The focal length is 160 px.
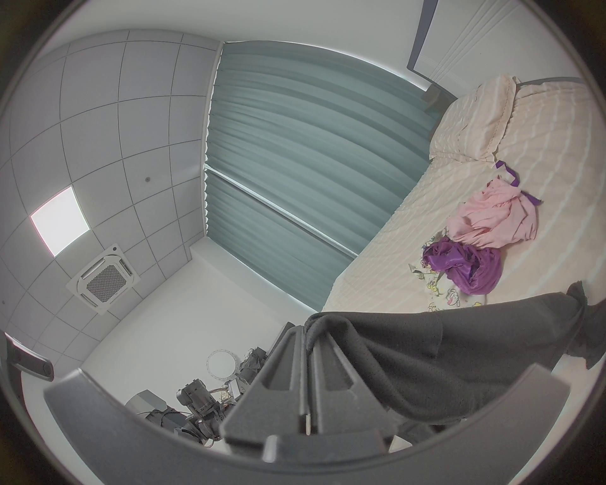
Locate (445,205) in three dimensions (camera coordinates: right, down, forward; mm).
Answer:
(604, -159, 544)

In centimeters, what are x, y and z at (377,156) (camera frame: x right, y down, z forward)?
(67.2, -77.5, 129.9)

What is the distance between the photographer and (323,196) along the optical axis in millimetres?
1734

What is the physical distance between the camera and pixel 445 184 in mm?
593

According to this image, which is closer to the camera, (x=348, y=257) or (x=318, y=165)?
(x=318, y=165)

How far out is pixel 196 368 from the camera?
6.282 ft

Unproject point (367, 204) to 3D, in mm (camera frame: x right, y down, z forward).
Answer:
(665, -389, 1578)

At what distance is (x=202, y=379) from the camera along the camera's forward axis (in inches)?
71.10

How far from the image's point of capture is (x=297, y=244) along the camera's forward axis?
2.276 meters

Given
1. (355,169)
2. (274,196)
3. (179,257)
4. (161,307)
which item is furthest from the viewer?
(179,257)

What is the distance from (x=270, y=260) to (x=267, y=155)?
1.636 meters

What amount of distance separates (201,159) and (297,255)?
2101 mm

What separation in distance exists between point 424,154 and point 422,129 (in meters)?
0.219

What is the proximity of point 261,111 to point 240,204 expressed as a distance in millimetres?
1299

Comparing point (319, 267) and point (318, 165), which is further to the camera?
point (319, 267)

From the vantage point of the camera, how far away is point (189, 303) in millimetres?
2550

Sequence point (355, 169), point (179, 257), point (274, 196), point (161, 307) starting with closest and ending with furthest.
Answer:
point (355, 169)
point (274, 196)
point (161, 307)
point (179, 257)

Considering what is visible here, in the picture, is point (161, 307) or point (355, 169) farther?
point (161, 307)

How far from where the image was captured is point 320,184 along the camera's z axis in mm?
1674

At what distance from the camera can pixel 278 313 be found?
2.736 m

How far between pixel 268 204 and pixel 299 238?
61.0 cm

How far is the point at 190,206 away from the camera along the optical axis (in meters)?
2.436

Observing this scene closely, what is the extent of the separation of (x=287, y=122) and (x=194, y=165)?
1.605 m
